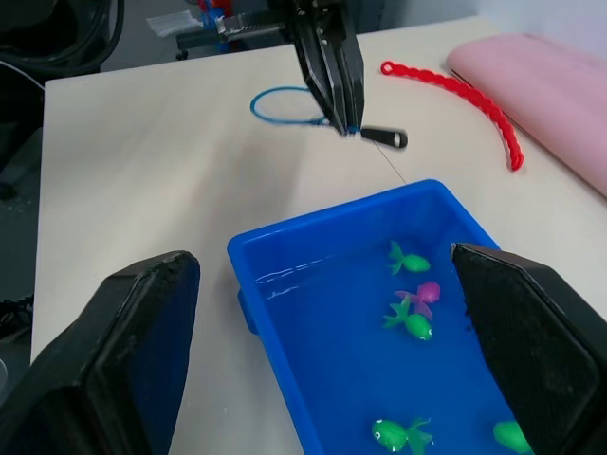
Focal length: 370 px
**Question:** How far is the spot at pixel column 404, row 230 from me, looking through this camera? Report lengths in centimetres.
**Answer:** 34.2

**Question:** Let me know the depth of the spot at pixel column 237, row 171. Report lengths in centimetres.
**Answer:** 43.7

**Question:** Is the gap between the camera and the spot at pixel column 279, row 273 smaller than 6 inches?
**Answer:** No.

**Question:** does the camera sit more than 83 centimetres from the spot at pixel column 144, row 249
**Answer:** No.

